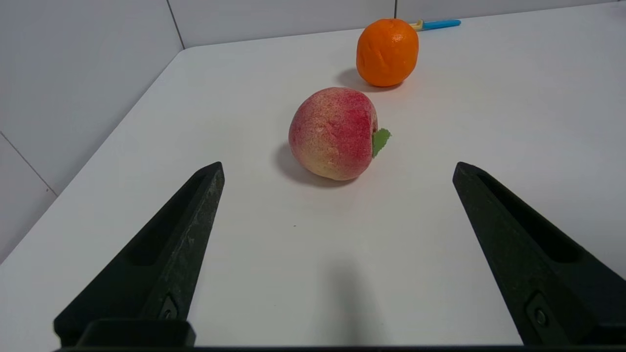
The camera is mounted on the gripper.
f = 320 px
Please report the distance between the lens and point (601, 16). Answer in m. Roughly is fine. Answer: 0.48 meters
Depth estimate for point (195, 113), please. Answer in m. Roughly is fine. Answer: 0.40 meters
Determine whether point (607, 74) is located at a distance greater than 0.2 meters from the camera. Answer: Yes
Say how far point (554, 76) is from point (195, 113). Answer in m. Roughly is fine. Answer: 0.44 meters
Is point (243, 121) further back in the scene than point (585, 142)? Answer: Yes
